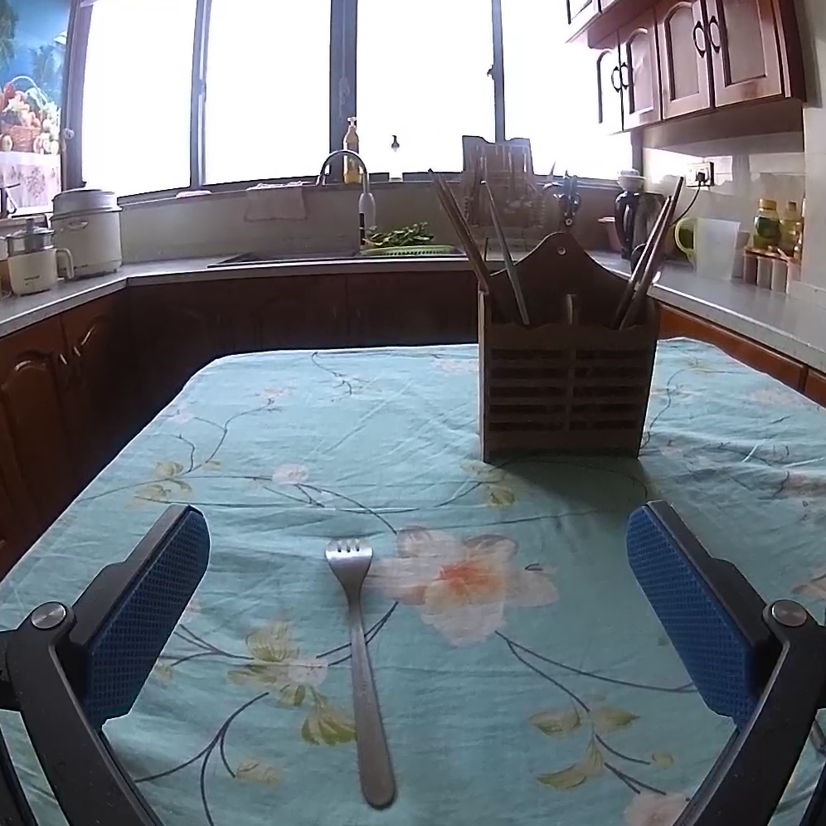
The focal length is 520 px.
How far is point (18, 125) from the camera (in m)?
1.583
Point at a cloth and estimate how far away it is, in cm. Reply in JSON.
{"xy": [551, 733], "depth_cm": 19.5}
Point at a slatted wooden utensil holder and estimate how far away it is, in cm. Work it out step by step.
Pixel: (565, 385)
Opposite edges: (566, 233), (571, 453)
Size in the image = √((571 - 566)² + (453 - 233)²) = 220 px
Physical size ≈ 20.7 cm
Distance from the camera = focal length × physical size / size in the image = 520 × 20.7 / 220 = 48.9 cm
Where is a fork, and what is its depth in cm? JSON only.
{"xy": [348, 557], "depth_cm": 31.9}
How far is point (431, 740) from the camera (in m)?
0.193
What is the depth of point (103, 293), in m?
1.344
